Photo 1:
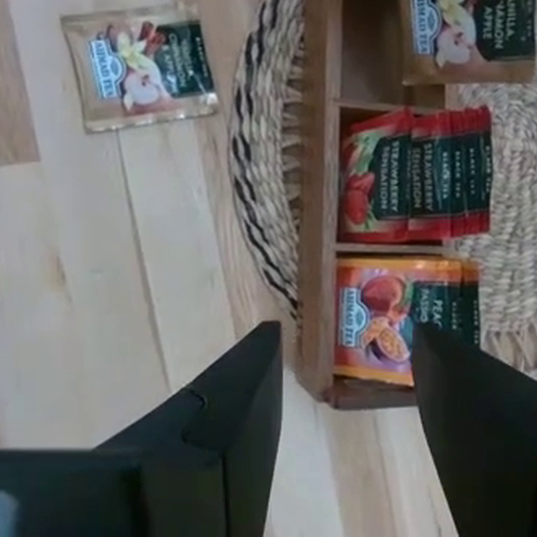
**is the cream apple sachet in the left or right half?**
Left

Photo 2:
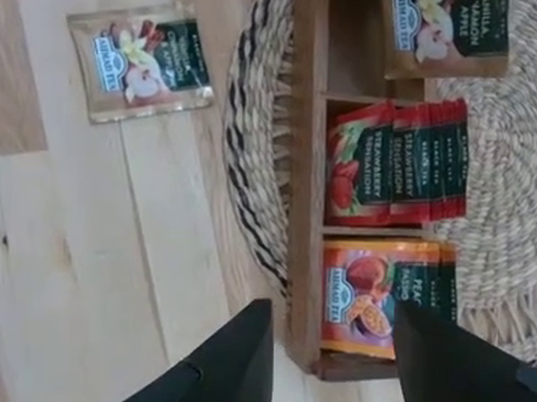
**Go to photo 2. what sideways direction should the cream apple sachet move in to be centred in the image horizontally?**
Right

